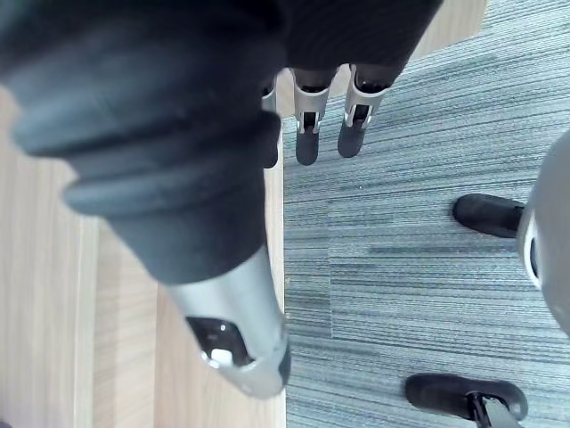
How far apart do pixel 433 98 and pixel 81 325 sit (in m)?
0.680

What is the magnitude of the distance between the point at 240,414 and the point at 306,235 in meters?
0.428

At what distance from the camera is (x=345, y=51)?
0.071 metres

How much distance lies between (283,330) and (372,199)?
0.553 metres

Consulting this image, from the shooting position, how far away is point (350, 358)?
581mm

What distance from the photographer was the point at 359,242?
0.589m

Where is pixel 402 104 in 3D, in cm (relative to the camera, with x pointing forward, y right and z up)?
(56.9, 26.4, 25.5)

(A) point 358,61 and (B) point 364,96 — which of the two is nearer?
(A) point 358,61

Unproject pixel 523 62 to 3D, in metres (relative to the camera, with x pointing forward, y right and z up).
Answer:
(0.481, 0.450, 0.297)

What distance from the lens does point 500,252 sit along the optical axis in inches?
18.91

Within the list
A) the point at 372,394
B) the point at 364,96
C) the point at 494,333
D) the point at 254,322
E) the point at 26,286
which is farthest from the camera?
the point at 372,394

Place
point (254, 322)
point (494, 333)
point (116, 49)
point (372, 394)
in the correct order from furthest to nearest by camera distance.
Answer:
point (372, 394)
point (494, 333)
point (254, 322)
point (116, 49)

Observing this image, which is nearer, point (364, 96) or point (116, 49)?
point (116, 49)

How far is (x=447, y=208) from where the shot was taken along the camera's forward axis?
521 millimetres

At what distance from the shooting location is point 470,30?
1.538ft

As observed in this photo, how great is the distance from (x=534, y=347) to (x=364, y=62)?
60.9 centimetres

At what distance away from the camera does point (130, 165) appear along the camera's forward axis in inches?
1.71

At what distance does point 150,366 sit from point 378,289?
2.008 ft

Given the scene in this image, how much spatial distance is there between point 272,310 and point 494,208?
557 mm

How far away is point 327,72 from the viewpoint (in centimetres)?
11.4

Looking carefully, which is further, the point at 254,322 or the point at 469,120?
the point at 469,120

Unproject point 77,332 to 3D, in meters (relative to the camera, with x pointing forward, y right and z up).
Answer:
(0.264, -0.195, -0.104)

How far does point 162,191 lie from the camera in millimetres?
44
